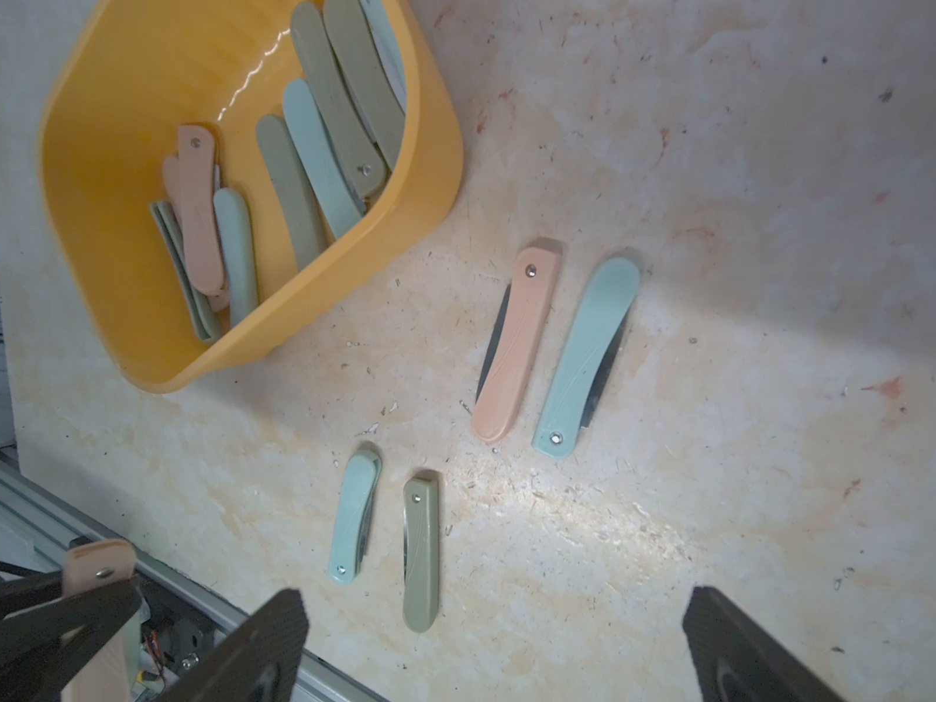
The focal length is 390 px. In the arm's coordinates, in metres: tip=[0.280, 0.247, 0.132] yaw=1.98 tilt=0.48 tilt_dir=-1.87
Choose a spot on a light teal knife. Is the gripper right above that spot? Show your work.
Light teal knife: pixel (591, 347)
Going straight down, the gripper lands at: (587, 439)
Offset right in the image ≈ 0.002 m
Offset up in the image ≈ 0.046 m
Image right, in the arm's axes = (cos(yaw), sin(yaw)) = (cos(1.98), sin(1.98)) = (-0.398, 0.917)
Image up, in the arm's axes = (-sin(yaw), cos(yaw)) = (-0.917, -0.398)
Move = offset right * image right + offset up * image up = 0.002 * (-0.398, 0.917) + 0.046 * (-0.917, -0.398) = (-0.043, -0.016) m
Target = tip + move = (0.280, 0.247) + (-0.043, -0.016) = (0.237, 0.231) m
Distance to move = sqrt((-0.043)^2 + (-0.016)^2) = 0.046 m
Lined up (within 0.02 m)? 0.046 >= 0.02, so no
